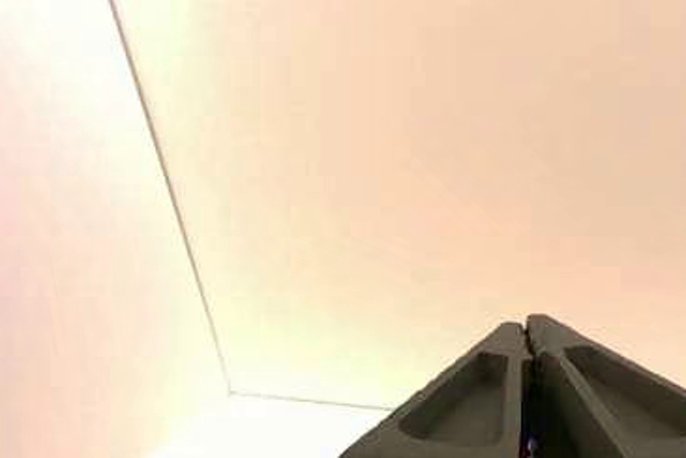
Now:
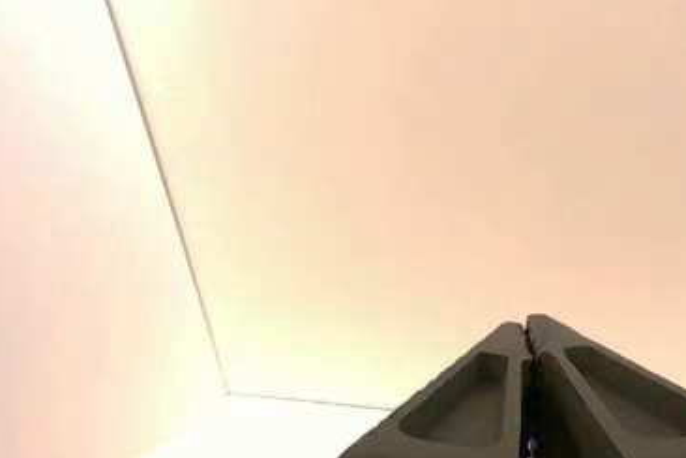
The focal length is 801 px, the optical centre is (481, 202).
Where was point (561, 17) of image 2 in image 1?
[564, 18]
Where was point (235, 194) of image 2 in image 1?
[236, 193]
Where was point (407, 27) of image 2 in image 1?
[410, 27]
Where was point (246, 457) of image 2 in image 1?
[248, 456]
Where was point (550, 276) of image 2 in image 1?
[552, 276]
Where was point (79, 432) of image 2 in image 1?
[81, 432]
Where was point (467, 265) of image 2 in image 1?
[469, 265]
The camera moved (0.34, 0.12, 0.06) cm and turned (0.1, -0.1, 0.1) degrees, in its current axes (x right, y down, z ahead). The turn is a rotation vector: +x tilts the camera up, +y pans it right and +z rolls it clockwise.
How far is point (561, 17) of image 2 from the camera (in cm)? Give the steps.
Match in image 1: (564, 18)
Lens distortion: small
Without the rotation = (564, 18) rotated by (-0.1, 0.1, -0.1) degrees = (565, 19)
Disparity in x = 565 − 561 = 4 px, too small to triangulate
Depth ≈ 65.7 cm
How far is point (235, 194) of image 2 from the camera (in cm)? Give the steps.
Match in image 1: (236, 193)
Lens distortion: small
Without the rotation = (236, 193) rotated by (-0.1, 0.1, -0.1) degrees = (238, 195)
Disparity in x = 238 − 235 = 3 px, too small to triangulate
Depth ≈ 90.9 cm
